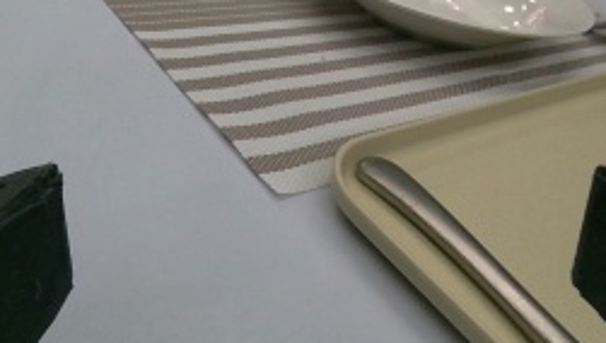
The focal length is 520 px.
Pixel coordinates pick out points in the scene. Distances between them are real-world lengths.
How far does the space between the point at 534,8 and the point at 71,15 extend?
0.326m

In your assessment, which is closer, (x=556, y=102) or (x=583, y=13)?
(x=556, y=102)

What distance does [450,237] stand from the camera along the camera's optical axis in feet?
0.640

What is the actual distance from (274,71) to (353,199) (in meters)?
0.120

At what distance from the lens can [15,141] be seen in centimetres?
19.8

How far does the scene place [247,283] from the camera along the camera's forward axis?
17.0 centimetres

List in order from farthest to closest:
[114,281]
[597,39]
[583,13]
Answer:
[597,39]
[583,13]
[114,281]

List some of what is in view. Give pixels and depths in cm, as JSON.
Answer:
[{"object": "knife", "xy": [479, 274], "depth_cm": 18.5}, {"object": "tray", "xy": [525, 165], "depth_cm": 25.9}]

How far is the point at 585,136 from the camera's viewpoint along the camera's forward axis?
0.978ft

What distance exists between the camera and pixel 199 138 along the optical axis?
8.87 inches

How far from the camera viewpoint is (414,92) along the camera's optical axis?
30.3 centimetres

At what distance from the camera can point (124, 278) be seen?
0.160m

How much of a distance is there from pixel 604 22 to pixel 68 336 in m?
0.526

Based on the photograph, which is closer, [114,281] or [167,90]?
[114,281]

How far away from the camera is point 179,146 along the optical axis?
0.717 feet

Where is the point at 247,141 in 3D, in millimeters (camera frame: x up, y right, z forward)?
(13, -25, 231)

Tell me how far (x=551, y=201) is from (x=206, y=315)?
16.4cm

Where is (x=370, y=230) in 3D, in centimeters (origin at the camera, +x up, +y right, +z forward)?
(-2.1, 2.4, 18.8)
